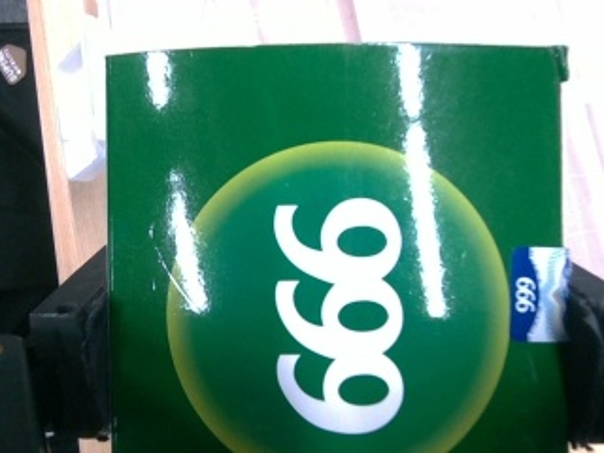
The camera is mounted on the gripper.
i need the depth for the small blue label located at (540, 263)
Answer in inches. roughly 2.7 in
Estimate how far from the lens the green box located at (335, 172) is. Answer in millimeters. roughly 67 mm
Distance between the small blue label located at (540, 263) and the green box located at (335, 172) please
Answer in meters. roughly 0.038 m
